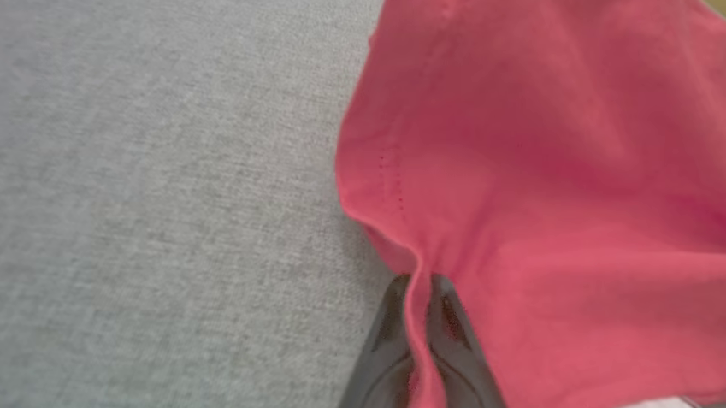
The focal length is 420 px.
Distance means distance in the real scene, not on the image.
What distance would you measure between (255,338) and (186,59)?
10.7 cm

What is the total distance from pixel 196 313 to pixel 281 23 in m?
0.140

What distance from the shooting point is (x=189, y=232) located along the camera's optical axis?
0.104 meters

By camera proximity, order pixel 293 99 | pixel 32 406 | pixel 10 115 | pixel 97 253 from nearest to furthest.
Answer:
pixel 32 406
pixel 97 253
pixel 10 115
pixel 293 99

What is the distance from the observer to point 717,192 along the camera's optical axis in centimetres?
11.8

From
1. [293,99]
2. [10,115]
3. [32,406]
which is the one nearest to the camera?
[32,406]

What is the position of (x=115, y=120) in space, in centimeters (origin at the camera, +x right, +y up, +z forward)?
(-6.7, 2.2, 12.6)

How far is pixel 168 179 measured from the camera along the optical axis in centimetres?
11.4

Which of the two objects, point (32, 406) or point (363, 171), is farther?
point (363, 171)

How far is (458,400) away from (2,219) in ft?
0.338

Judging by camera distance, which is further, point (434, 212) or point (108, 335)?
point (434, 212)

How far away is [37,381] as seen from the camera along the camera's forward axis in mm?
77

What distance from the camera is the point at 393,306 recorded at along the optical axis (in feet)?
0.289

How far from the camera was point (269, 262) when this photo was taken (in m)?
0.102

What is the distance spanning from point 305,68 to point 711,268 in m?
0.148

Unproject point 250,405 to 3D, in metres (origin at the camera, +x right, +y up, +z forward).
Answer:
(-0.022, -0.039, 0.080)

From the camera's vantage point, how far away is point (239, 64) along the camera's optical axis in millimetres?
158

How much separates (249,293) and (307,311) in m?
0.013

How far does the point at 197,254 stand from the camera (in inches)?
3.95

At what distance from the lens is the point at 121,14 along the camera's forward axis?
0.168m

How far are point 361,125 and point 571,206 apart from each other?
6.7cm

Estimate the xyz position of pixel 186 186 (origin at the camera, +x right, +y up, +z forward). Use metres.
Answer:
(-0.044, 0.004, 0.113)

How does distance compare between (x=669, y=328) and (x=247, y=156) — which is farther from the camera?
(x=247, y=156)
